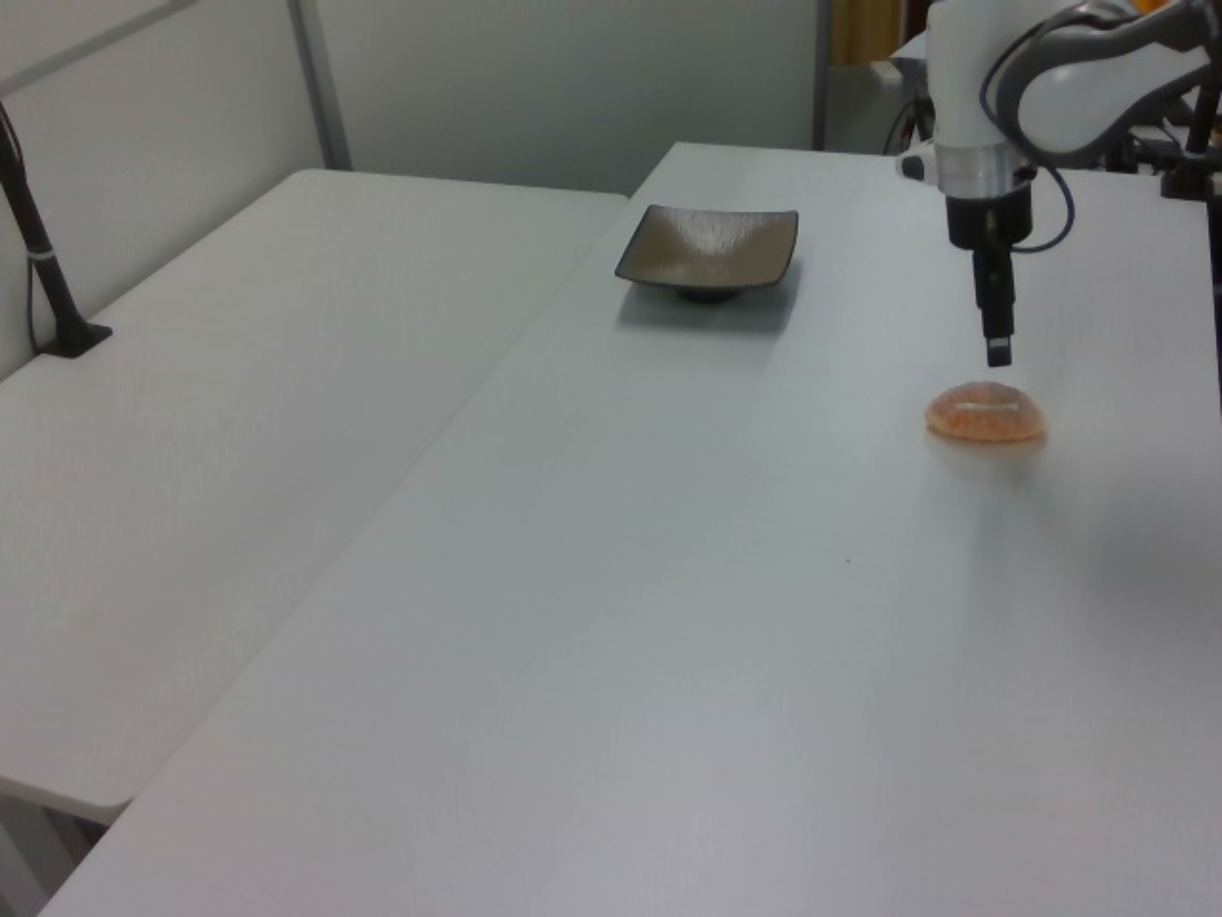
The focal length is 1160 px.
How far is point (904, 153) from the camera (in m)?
1.102
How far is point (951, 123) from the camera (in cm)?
101.9
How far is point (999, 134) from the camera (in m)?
1.007
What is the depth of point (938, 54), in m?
0.991
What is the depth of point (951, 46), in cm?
97.8
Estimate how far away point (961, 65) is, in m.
0.981
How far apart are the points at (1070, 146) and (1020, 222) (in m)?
0.167
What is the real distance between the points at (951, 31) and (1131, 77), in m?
0.168
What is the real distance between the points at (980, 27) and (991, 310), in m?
0.248
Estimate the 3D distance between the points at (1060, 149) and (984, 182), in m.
0.129
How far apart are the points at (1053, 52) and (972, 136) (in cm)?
13.7
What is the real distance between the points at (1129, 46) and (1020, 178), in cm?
18.8
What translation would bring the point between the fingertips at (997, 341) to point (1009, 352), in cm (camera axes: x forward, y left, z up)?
-4.9, 0.5, -1.6
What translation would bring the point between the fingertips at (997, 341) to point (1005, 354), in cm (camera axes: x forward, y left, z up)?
-5.4, 1.1, -1.8
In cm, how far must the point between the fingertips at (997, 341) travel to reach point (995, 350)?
6.0
